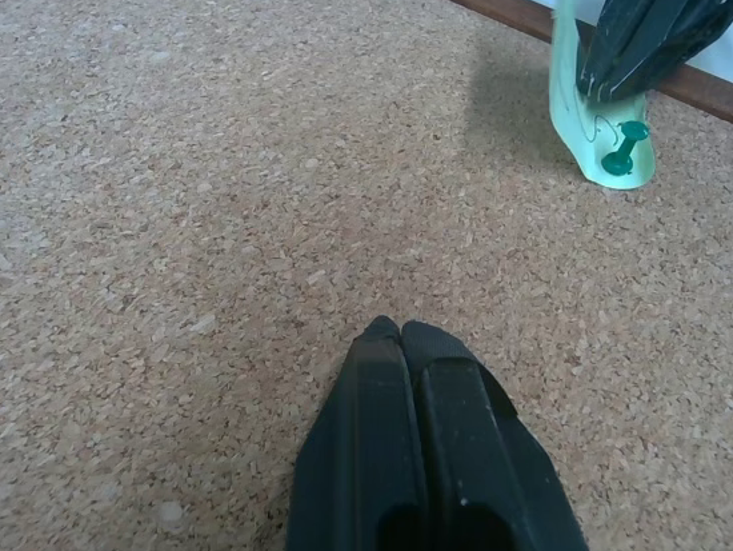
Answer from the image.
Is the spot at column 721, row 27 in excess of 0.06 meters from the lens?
Yes
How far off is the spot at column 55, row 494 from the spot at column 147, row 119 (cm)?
Roughly 9.6 centimeters
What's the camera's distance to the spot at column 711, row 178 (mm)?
Roughly 148 millimeters
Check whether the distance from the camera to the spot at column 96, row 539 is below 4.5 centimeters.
No
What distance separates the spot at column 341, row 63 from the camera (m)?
Roughly 0.163 meters
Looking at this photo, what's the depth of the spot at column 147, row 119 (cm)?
Roughly 14.0 centimeters
